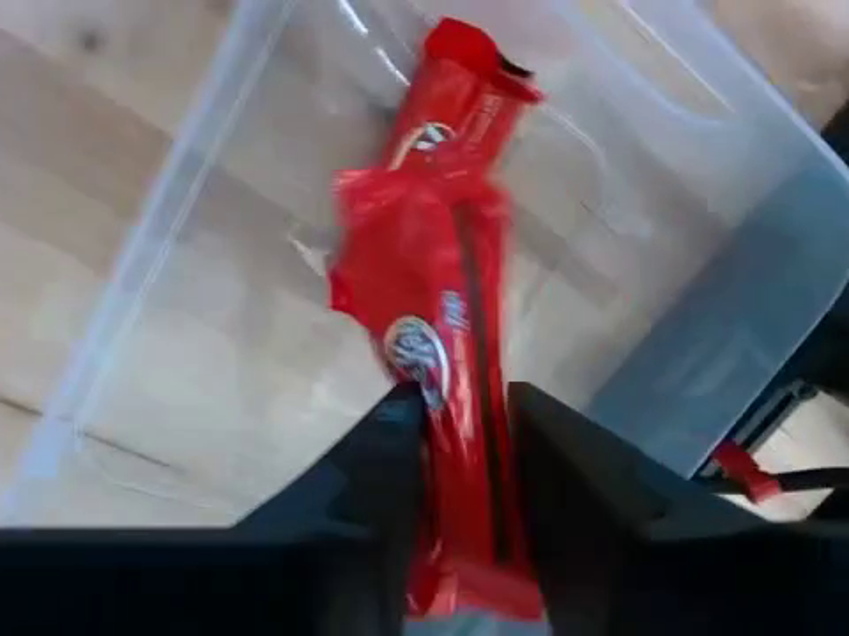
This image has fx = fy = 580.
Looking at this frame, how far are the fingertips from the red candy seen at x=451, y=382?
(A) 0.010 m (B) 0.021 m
(B)

